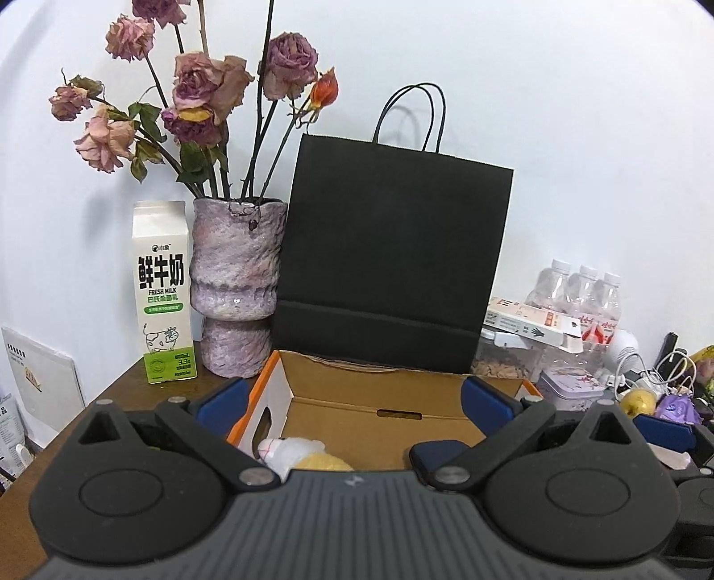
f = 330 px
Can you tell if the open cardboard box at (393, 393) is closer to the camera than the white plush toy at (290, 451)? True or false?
False
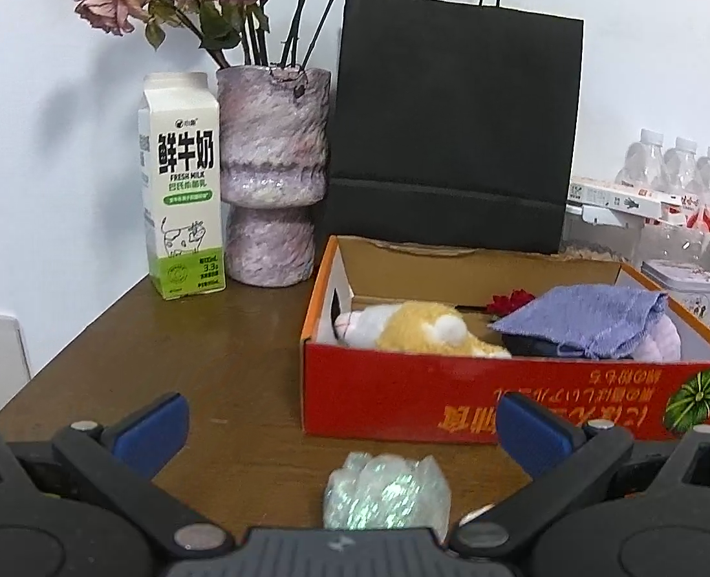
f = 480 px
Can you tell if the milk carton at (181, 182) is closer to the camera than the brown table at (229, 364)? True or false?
False
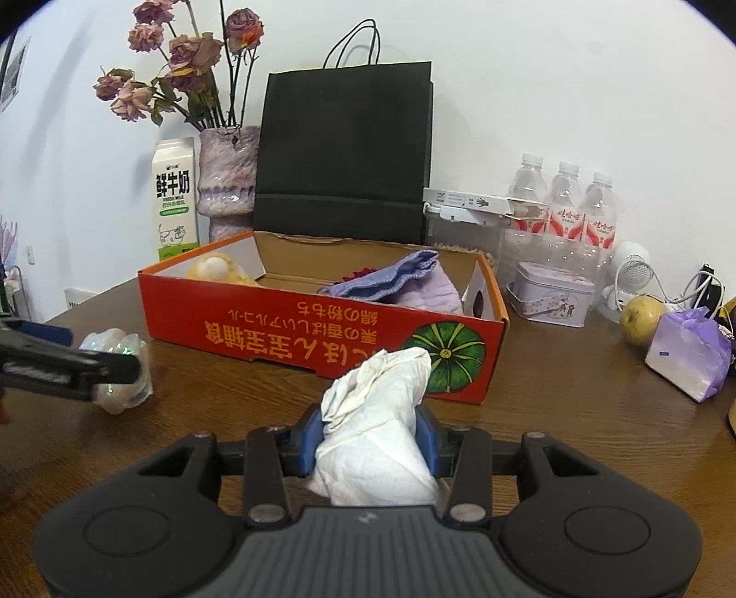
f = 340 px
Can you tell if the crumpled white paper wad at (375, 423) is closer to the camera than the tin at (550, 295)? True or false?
True
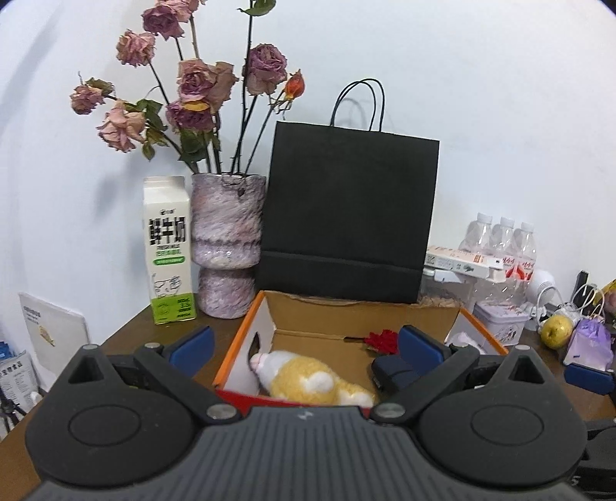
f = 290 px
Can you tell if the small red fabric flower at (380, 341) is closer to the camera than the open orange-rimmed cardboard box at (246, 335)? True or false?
False
